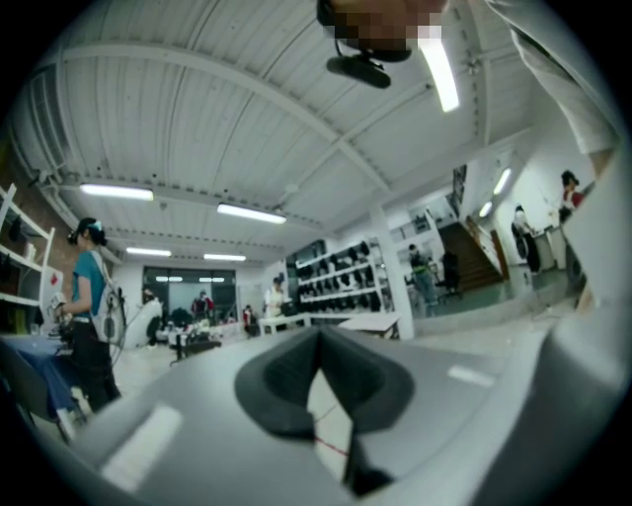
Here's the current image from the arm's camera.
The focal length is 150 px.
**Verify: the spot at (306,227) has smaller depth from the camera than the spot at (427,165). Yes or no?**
No.

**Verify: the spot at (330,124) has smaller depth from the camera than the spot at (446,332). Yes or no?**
Yes.

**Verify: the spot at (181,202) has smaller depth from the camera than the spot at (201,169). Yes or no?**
No.

